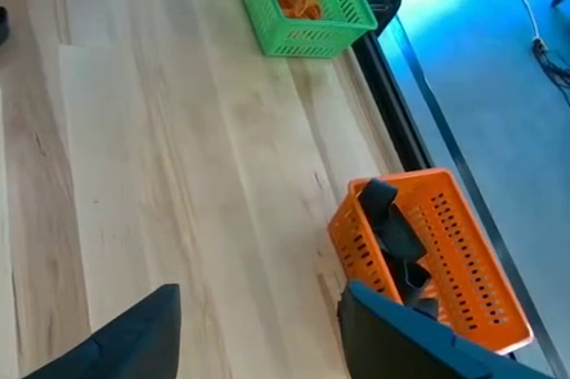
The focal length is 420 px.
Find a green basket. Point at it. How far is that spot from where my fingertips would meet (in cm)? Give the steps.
Where the fingertips would meet: pixel (266, 300), depth: about 10.9 cm
Green basket: pixel (290, 36), depth: about 39.8 cm
Ahead = object depth - fingertip depth = 39.8 - 10.9 = 28.9 cm
Right of the fingertips: about 5.1 cm
Down from the fingertips: about -20.3 cm
Straight-line distance = sqrt(ahead^2 + right^2 + down^2) = sqrt(28.9^2 + 5.1^2 + (-20.3)^2) = 35.7 cm
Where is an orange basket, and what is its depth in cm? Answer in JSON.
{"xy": [470, 287], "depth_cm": 34.8}
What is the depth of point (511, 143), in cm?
202.6
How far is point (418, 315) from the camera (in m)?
0.08
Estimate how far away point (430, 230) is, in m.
0.37
